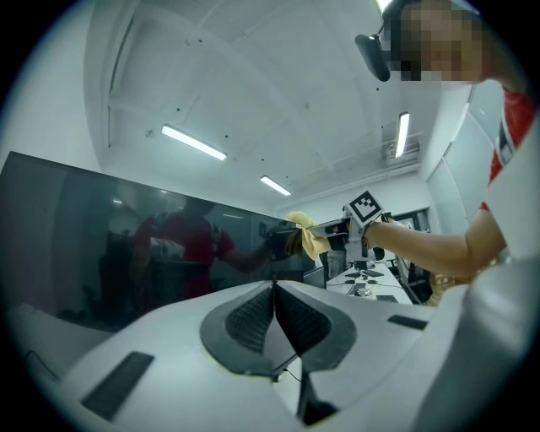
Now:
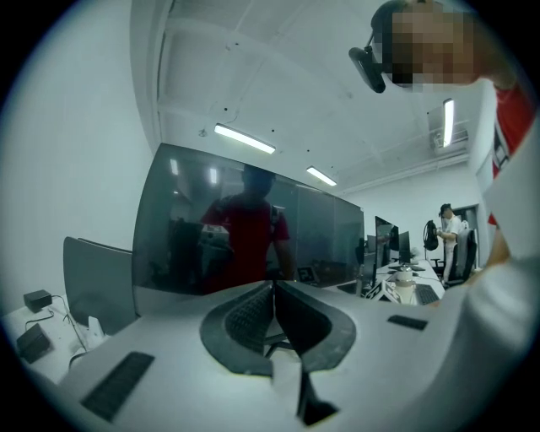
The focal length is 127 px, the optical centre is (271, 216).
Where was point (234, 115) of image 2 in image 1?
[184, 116]
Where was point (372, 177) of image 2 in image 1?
[324, 187]
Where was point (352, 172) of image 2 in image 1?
[305, 182]
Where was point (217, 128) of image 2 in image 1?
[164, 129]
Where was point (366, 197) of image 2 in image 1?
[319, 206]
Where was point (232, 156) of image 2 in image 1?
[179, 161]
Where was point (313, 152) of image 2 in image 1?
[267, 161]
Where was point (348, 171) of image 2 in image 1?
[301, 181]
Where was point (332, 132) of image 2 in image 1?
[286, 142]
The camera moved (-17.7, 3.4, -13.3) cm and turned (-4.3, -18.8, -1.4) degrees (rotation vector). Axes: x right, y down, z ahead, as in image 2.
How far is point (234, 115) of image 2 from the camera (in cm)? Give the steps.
Match in image 1: (184, 116)
Lens distortion: too large to triangulate
Depth by eye ≈ 217.3 cm
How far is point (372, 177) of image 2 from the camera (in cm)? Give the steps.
Match in image 1: (324, 187)
Lens distortion: too large to triangulate
Depth by eye ≈ 329.8 cm
